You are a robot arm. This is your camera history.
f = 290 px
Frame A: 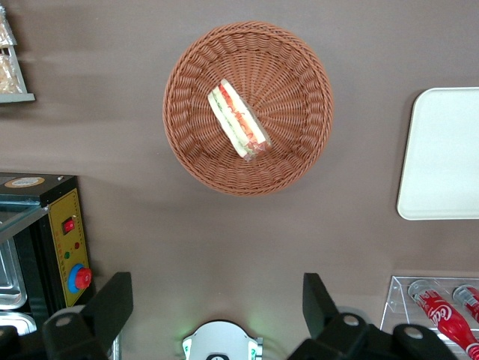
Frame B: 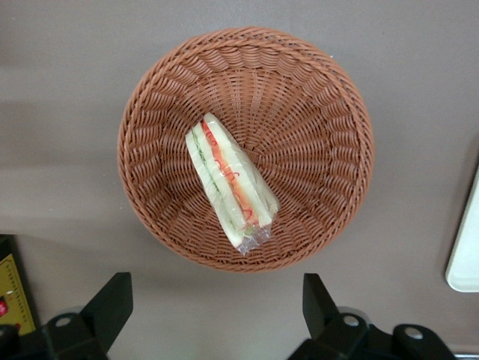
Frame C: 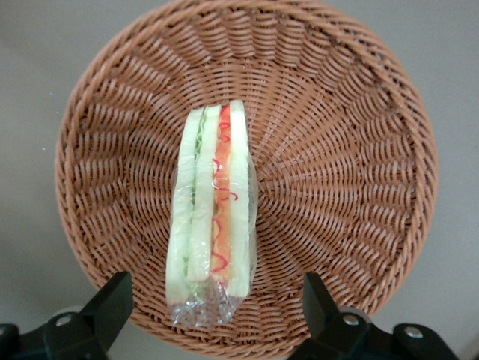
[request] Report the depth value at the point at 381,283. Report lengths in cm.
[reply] 22.8
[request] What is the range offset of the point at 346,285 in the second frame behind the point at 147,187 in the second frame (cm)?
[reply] 10.1
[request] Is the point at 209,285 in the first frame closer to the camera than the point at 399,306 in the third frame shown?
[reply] No
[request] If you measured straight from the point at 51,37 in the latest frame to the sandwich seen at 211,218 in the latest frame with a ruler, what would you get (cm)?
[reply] 22.7
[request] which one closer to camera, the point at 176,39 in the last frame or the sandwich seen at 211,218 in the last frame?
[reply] sandwich seen at 211,218 in the last frame
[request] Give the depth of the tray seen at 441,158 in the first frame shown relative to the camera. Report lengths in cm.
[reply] 57.4
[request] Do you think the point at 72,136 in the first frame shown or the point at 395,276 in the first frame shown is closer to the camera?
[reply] point at 72,136 in the first frame shown
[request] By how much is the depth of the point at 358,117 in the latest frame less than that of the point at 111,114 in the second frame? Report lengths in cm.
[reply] 12.5
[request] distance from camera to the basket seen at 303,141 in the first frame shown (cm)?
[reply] 54.4
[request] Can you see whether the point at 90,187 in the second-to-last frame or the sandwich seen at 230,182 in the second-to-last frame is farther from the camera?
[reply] point at 90,187 in the second-to-last frame
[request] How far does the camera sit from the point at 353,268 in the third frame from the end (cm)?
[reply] 66.1
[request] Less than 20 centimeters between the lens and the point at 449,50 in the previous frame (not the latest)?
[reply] No
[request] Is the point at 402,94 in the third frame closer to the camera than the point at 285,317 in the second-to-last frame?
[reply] Yes
